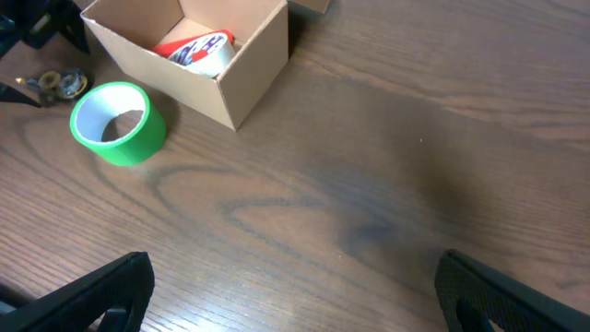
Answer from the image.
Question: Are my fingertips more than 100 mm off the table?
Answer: yes

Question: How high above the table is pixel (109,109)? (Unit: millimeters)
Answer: Its height is 18 mm.

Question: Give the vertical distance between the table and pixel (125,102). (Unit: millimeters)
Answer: Its height is 20 mm.

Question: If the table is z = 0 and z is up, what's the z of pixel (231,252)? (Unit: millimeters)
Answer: It's 0 mm up.

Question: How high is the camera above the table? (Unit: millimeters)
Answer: The camera is at 332 mm.

